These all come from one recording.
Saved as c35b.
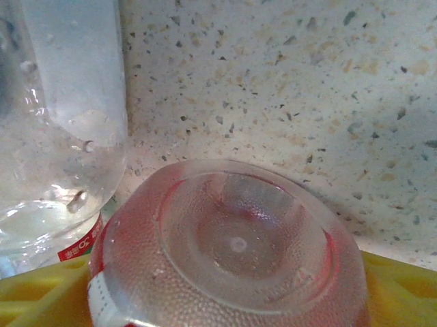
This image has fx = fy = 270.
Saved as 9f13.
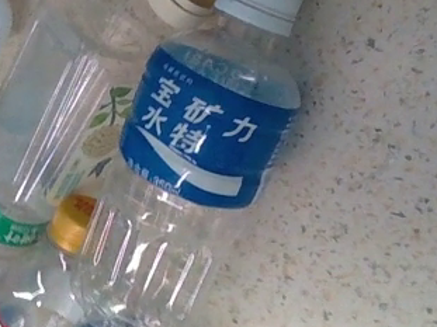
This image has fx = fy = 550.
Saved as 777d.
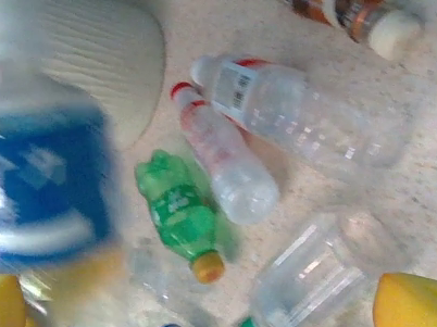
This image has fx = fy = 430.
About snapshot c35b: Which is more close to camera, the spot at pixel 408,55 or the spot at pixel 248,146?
The spot at pixel 408,55.

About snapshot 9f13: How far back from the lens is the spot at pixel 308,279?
24.2 cm.

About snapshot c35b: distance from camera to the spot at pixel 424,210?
8.4 cm.

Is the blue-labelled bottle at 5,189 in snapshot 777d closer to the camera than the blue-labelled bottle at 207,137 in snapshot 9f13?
Yes.

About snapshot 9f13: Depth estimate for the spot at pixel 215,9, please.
20.5 cm.

